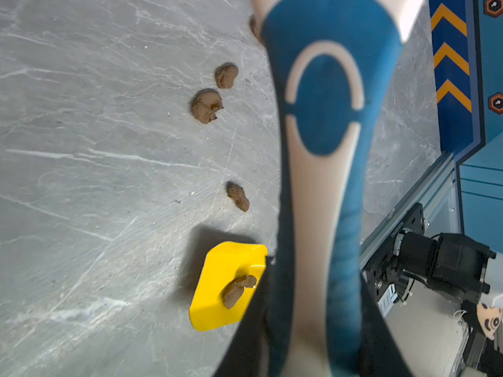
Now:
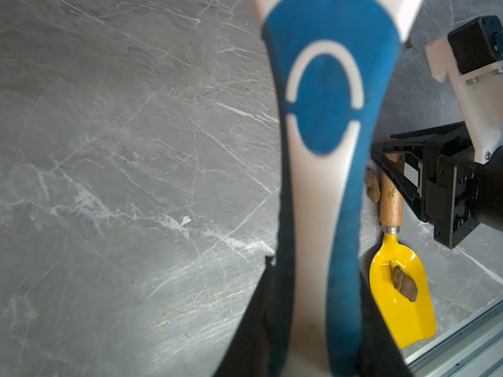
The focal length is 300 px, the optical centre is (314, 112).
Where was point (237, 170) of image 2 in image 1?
[57, 228]
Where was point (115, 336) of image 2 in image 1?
out of view
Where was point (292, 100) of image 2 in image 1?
moved
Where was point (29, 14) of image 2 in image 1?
out of view
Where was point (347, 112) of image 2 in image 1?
moved
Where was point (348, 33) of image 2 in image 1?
moved
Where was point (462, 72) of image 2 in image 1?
hidden
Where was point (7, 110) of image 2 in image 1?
out of view
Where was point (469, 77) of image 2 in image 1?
hidden
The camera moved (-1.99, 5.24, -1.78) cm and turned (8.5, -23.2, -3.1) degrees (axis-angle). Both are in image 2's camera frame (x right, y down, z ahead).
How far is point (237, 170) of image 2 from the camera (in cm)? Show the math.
In image 1: (57, 228)
Lens distortion: small, but non-square pixels can throw off triangulation
Depth by eye ~ 25.8 cm
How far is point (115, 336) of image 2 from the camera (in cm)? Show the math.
In image 1: out of view, so can't triangulate
Depth by eye ~ 21.8 cm
